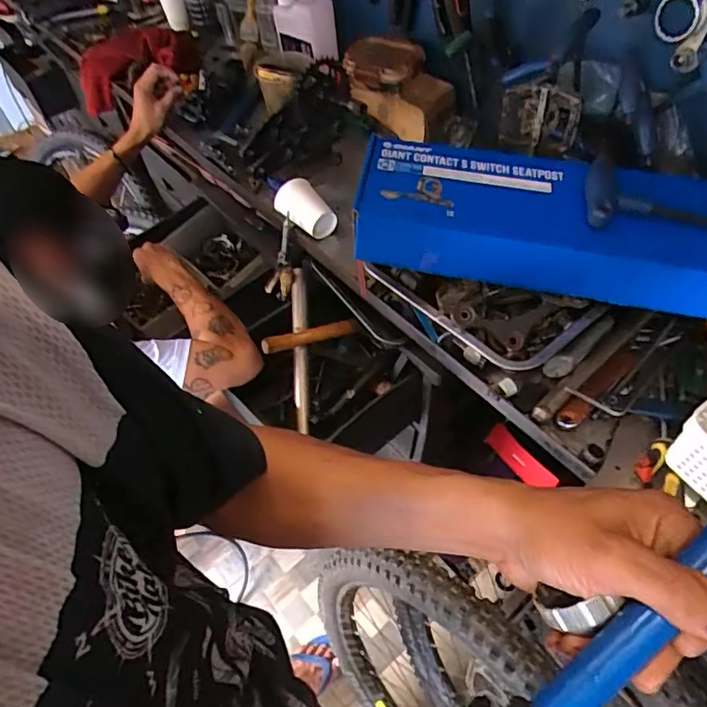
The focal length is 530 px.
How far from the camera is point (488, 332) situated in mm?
620

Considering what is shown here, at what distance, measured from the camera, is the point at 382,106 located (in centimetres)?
96.7

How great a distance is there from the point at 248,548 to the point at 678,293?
115.2cm

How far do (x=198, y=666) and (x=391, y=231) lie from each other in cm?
44.4

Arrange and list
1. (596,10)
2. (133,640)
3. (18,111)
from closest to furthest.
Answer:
1. (133,640)
2. (596,10)
3. (18,111)

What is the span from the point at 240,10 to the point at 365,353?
2.690 ft

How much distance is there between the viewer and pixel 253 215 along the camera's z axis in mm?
1057

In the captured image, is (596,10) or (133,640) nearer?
(133,640)

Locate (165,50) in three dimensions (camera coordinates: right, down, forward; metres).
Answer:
(-0.390, -0.630, 1.109)

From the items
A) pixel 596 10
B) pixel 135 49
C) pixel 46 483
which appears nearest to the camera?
pixel 46 483

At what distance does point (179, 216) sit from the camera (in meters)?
1.24

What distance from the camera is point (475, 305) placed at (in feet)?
2.11

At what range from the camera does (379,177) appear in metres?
0.63

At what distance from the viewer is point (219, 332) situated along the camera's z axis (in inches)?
34.68

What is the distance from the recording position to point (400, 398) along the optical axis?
34.43 inches

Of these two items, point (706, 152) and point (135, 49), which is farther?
point (135, 49)

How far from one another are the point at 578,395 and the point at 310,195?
508mm

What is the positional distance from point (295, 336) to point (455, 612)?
18.85 inches

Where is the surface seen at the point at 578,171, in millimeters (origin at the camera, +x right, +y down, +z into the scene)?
(271, -219, 643)

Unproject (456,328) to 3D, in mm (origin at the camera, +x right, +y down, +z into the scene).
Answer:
(123, -29, 637)

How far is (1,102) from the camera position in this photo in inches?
88.69

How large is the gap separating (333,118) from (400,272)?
0.42 metres
